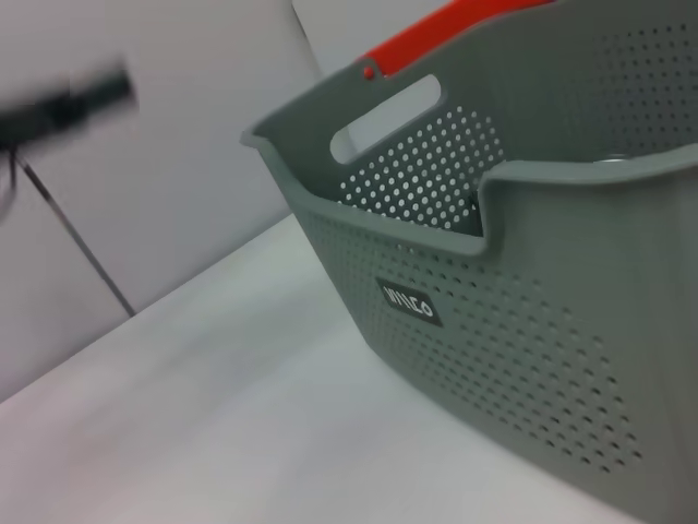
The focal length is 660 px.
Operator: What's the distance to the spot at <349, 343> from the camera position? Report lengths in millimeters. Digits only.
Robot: 550
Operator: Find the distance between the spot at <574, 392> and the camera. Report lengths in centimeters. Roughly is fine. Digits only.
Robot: 28
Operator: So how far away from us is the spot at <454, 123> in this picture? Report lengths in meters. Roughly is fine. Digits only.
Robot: 0.55
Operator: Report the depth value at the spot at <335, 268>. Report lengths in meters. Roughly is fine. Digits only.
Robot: 0.45
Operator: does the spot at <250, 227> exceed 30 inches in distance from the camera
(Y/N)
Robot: Y
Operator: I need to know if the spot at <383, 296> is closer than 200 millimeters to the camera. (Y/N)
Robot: N
